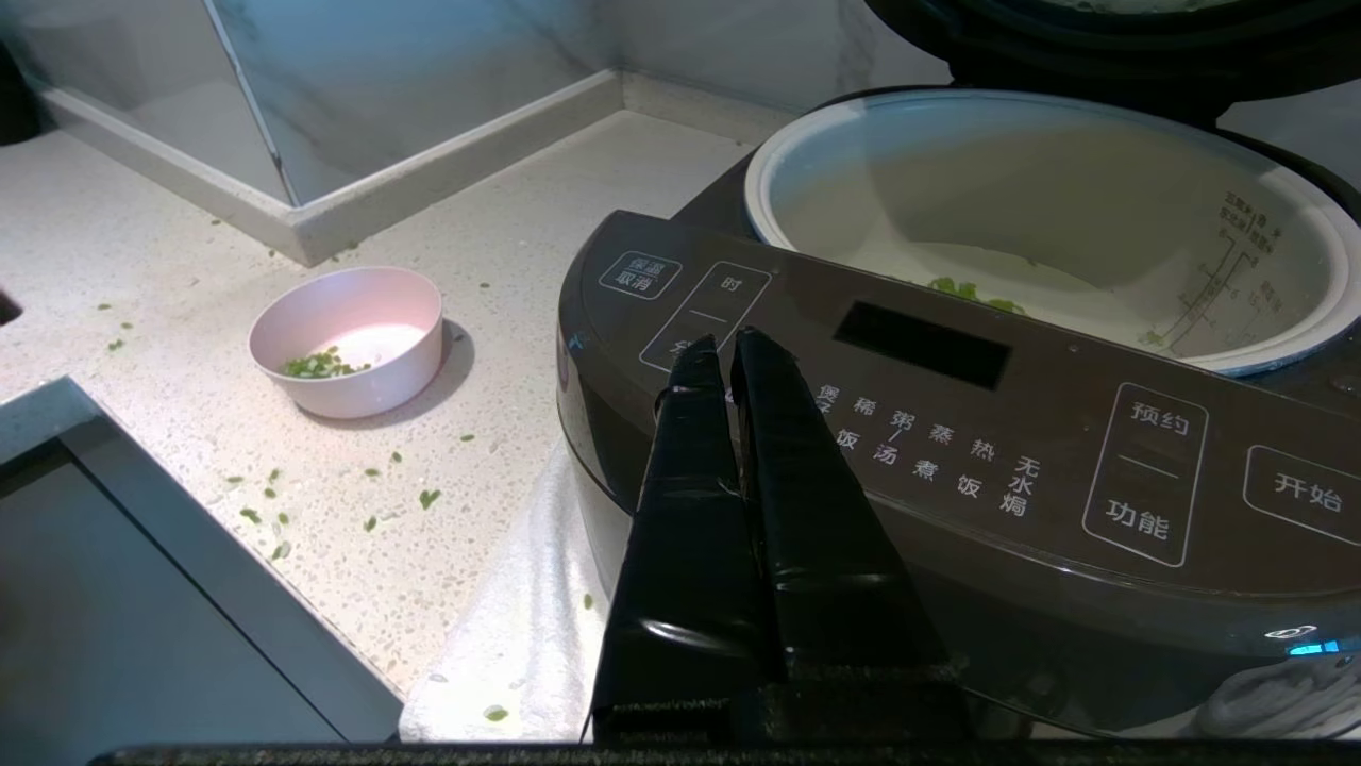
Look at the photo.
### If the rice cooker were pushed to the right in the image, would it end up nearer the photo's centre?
no

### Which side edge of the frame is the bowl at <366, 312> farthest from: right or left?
right

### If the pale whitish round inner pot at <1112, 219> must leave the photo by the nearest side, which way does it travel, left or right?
right

